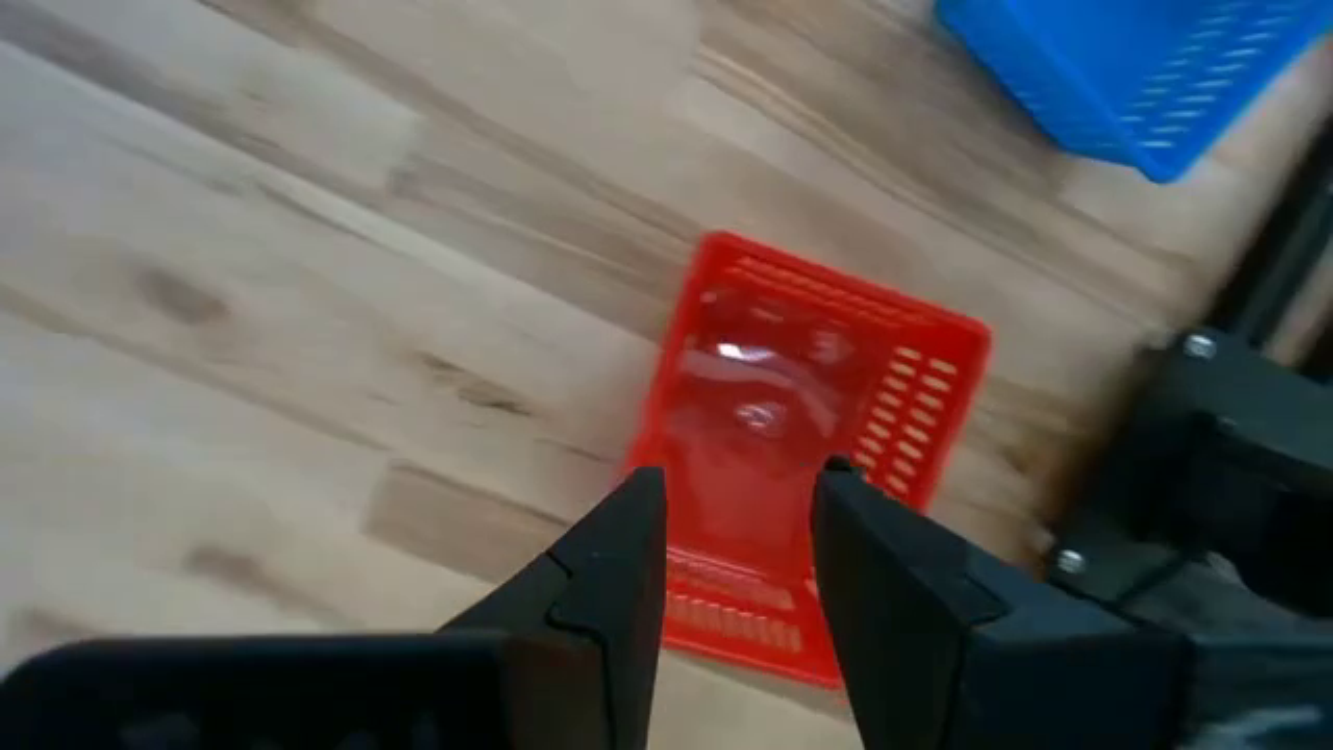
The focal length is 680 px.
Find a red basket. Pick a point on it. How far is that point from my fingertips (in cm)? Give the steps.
Where the fingertips would meet: at (750, 493), depth: about 10.9 cm
Red basket: at (817, 367), depth: about 29.8 cm
Ahead = object depth - fingertip depth = 29.8 - 10.9 = 18.9 cm
Right of the fingertips: about 4.8 cm
Down from the fingertips: about -2.3 cm
Total distance = sqrt(ahead^2 + right^2 + down^2) = sqrt(18.9^2 + 4.8^2 + (-2.3)^2) = 19.6 cm
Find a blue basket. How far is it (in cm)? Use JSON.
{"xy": [1136, 73], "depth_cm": 28.5}
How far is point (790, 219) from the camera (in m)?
0.288
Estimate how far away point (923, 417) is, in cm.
26.4
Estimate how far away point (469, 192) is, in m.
0.275
